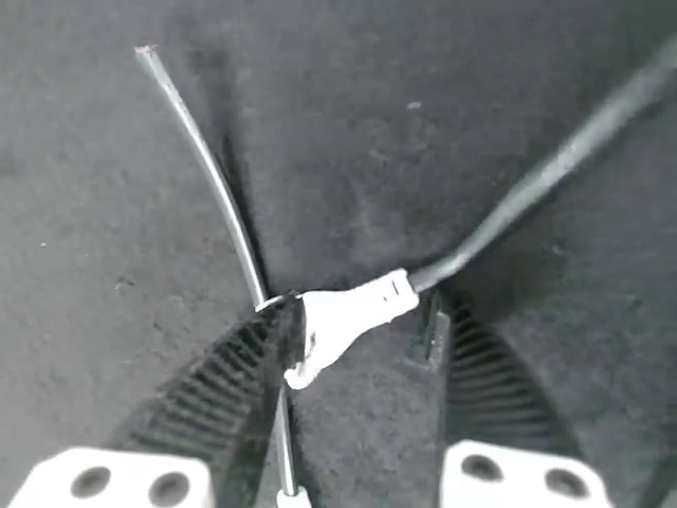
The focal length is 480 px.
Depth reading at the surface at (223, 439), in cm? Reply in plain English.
Around 8.4cm.
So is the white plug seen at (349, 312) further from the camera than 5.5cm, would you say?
Yes
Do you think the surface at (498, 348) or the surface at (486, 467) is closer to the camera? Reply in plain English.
That's the surface at (486, 467).
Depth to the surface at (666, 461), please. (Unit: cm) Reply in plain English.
Roughly 11.2cm.
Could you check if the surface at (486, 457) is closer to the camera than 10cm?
Yes
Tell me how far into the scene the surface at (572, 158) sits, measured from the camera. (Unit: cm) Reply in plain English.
Looks like 9.4cm.
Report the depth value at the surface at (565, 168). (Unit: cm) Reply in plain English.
It's roughly 9.5cm from the lens.
